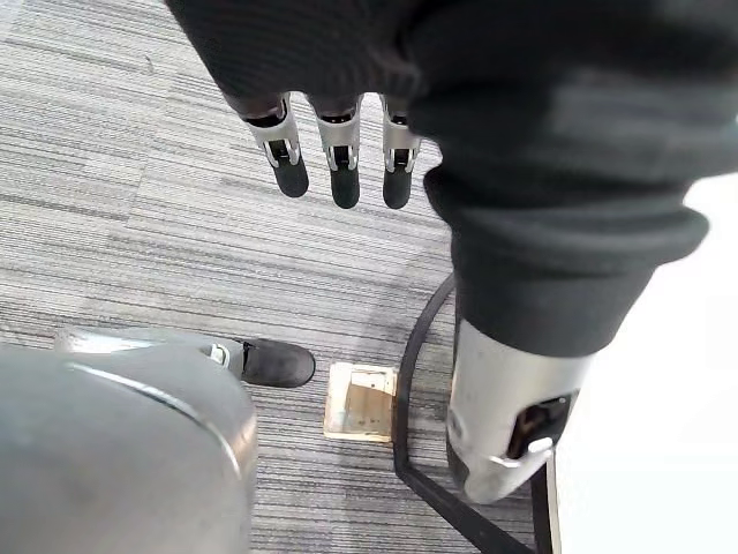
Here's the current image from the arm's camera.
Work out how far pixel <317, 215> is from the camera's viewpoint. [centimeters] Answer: 66.3
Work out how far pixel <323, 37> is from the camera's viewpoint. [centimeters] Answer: 6.9
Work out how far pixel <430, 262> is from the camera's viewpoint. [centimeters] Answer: 69.1
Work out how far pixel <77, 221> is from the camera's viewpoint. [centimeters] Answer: 58.0
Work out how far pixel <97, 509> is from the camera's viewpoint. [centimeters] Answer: 8.7
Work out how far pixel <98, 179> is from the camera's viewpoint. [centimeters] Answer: 60.0
